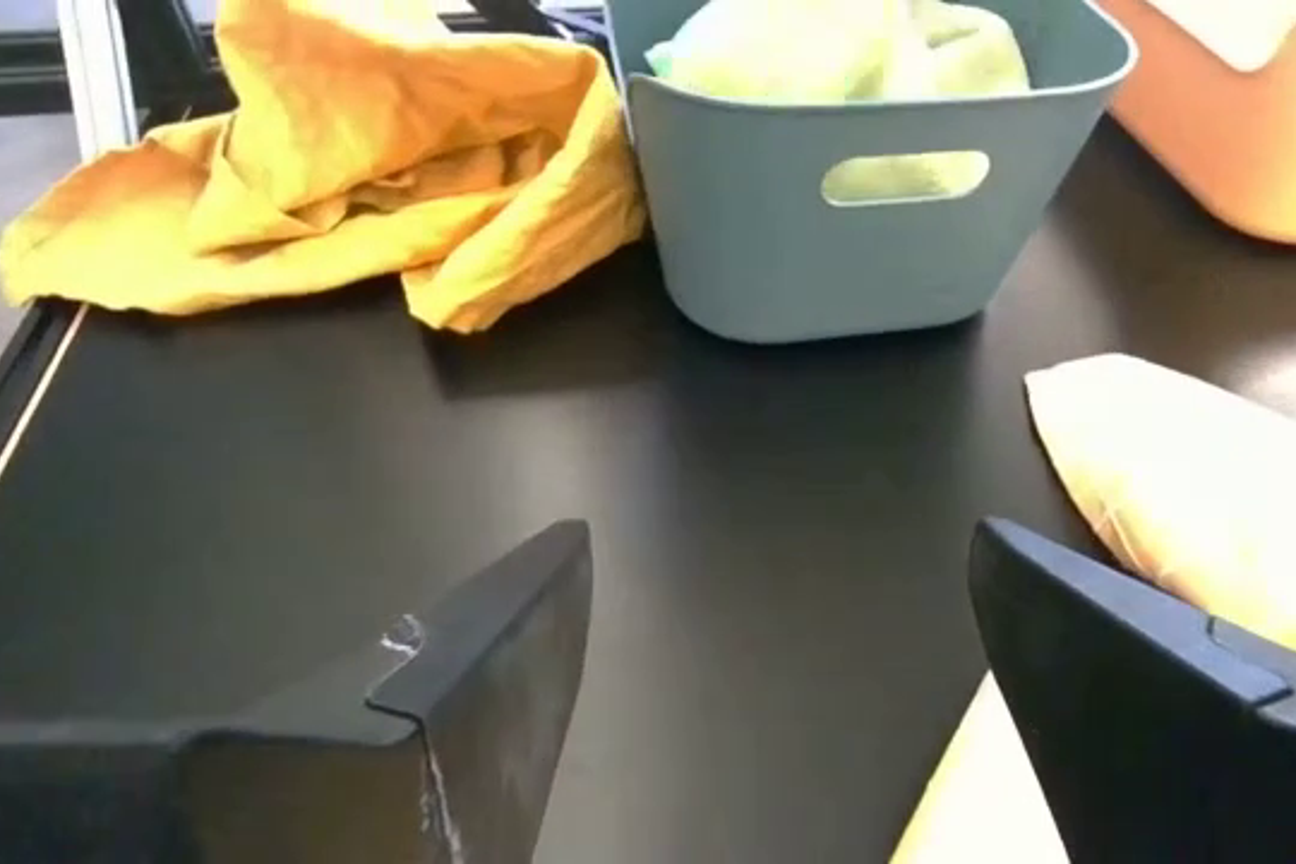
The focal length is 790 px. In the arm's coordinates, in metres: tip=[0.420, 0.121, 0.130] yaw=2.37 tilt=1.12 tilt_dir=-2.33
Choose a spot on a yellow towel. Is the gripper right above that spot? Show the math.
Yellow towel: pixel (418, 152)
Going straight down, the gripper lands at: (768, 854)
Gap right in the image ≈ -0.155 m
Gap up in the image ≈ 0.279 m
Image right, in the arm's axes = (cos(yaw), sin(yaw)) = (cos(2.37), sin(2.37)) = (-0.717, 0.697)
Image up, in the arm's axes = (-sin(yaw), cos(yaw)) = (-0.697, -0.717)
Move = gap right × image right + gap up × image up = -0.155 × (-0.717, 0.697) + 0.279 × (-0.697, -0.717) = (-0.083, -0.308) m
Goal = tip + move = (0.420, 0.121) + (-0.083, -0.308) = (0.337, -0.187) m
Distance to move = √((-0.083)² + (-0.308)²) = 0.319 m
Lined up (within 0.02 m)? 0.319 ≥ 0.02, so no
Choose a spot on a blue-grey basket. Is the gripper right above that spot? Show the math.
Blue-grey basket: pixel (795, 267)
Going straight down, the gripper lands at: (768, 854)
Gap right in the image ≈ 0.014 m
Gap up in the image ≈ 0.191 m
Image right, in the arm's axes = (cos(yaw), sin(yaw)) = (cos(2.37), sin(2.37)) = (-0.717, 0.697)
Image up, in the arm's axes = (-sin(yaw), cos(yaw)) = (-0.697, -0.717)
Move = gap right × image right + gap up × image up = 0.014 × (-0.717, 0.697) + 0.191 × (-0.697, -0.717) = (-0.143, -0.127) m
Goal = tip + move = (0.420, 0.121) + (-0.143, -0.127) = (0.277, -0.006) m
Distance to move = √((-0.143)² + (-0.127)²) = 0.191 m
Lined up (within 0.02 m)? 0.191 ≥ 0.02, so no
